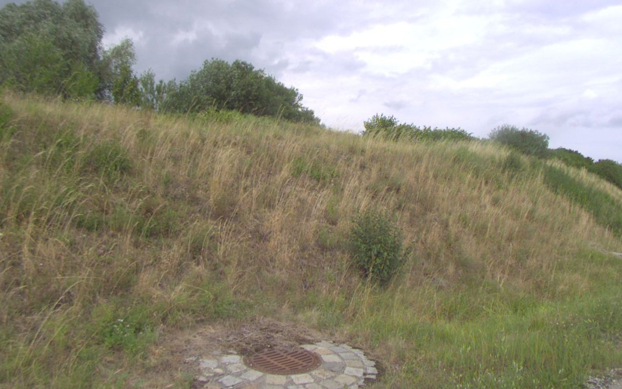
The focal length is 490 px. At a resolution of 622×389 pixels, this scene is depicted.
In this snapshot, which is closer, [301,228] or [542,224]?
[301,228]

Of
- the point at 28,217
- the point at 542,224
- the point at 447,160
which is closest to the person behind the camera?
the point at 28,217

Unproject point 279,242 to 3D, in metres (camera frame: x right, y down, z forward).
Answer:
(-0.50, 0.73, 7.80)

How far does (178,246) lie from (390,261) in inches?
132

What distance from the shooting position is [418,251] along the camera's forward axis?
986 cm

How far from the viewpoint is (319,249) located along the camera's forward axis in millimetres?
8329

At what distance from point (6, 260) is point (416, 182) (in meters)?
9.95

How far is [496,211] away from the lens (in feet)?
47.3

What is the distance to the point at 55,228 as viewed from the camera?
570 cm

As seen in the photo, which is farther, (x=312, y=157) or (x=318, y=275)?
(x=312, y=157)

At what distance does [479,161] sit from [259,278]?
1334cm

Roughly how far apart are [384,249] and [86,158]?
482 cm

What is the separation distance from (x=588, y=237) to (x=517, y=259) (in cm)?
695

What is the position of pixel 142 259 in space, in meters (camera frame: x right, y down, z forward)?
(-2.12, 0.79, 6.14)

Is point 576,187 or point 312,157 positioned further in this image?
point 576,187

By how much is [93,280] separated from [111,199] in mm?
1916

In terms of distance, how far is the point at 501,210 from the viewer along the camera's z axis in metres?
15.2

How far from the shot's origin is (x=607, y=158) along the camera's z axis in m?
66.3

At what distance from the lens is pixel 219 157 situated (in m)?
9.41

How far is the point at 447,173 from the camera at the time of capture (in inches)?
605

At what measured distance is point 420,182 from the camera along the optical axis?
13.0 meters

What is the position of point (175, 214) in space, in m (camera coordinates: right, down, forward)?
(-1.97, 0.27, 7.13)

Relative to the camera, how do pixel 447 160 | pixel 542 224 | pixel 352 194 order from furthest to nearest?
pixel 447 160, pixel 542 224, pixel 352 194
